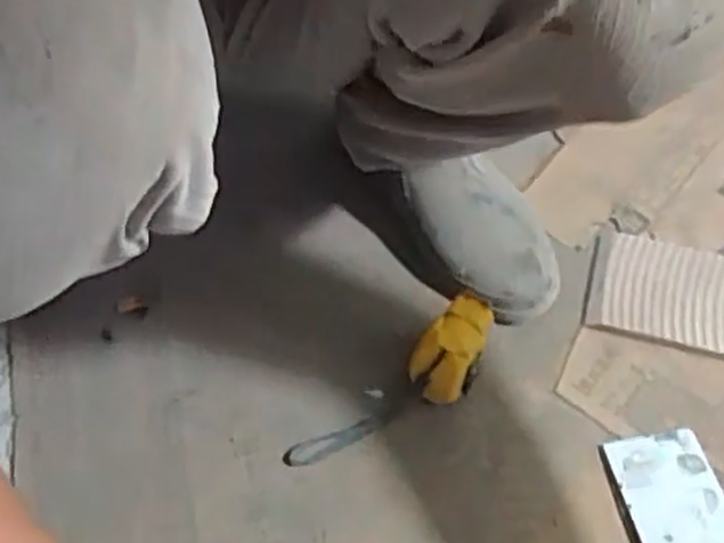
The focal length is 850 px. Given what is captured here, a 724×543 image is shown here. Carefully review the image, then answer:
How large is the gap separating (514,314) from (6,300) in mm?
448

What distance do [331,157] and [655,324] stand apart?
1.002 feet

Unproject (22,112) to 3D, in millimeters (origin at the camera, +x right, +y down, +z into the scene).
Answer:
(-90, -42, 233)

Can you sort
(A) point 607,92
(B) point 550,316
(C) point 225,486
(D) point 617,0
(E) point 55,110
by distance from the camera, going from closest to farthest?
1. (E) point 55,110
2. (D) point 617,0
3. (A) point 607,92
4. (C) point 225,486
5. (B) point 550,316

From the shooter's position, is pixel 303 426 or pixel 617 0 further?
pixel 303 426

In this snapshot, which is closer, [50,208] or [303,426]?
[50,208]

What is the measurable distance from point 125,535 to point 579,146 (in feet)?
1.670

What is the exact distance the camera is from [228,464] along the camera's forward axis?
608 millimetres

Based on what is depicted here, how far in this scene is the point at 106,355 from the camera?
2.163ft

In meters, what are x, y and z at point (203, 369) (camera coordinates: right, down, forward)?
(-0.120, 0.074, 0.654)

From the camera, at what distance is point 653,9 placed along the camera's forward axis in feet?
0.956

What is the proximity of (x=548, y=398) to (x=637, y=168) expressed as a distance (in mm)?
255

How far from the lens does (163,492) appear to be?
0.598 metres

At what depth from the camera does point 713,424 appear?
618 mm

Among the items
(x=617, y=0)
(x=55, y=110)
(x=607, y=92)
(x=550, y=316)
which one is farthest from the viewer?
(x=550, y=316)

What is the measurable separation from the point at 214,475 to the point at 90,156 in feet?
1.312

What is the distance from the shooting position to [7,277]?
10.45 inches

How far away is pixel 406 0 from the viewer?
0.323 m

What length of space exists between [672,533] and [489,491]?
0.125 metres

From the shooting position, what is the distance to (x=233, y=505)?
23.22 inches

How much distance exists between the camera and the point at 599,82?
32.1 centimetres

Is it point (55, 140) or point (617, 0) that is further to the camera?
point (617, 0)

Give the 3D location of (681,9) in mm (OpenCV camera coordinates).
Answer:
(112, -92, 295)
